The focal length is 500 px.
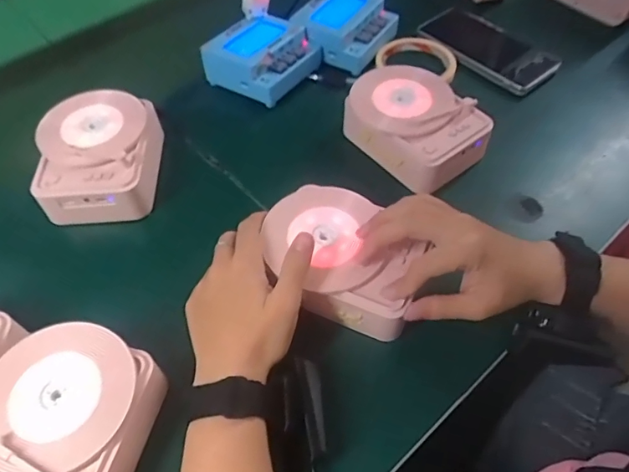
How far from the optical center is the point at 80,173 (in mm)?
451

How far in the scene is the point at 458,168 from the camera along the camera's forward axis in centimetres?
48.5

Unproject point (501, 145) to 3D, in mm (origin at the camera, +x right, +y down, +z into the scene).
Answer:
(193, -94, 515)

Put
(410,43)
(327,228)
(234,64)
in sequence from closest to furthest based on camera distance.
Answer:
(327,228), (234,64), (410,43)

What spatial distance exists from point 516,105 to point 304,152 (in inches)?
9.55

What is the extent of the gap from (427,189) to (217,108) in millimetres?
253

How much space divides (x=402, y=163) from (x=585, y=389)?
0.284 metres

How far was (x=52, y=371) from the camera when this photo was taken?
336 millimetres

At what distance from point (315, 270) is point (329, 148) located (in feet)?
0.734

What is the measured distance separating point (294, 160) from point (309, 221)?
167 millimetres

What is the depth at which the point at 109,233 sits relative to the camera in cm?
47.6

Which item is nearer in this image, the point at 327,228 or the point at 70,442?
the point at 70,442

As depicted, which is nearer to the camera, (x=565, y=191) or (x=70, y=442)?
(x=70, y=442)

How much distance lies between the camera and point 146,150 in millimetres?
475

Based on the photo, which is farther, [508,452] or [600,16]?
[600,16]

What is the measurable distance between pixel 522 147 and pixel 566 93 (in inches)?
4.34

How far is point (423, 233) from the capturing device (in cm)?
35.8

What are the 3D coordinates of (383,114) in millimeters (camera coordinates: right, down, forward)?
(67, -118, 482)

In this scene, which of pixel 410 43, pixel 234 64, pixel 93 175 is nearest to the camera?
pixel 93 175

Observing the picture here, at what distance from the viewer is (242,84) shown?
0.558m

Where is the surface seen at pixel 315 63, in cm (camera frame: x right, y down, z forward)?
(0.1, -20.3, 58.5)

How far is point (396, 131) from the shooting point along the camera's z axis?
0.467 m

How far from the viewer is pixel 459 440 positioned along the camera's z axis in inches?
18.99
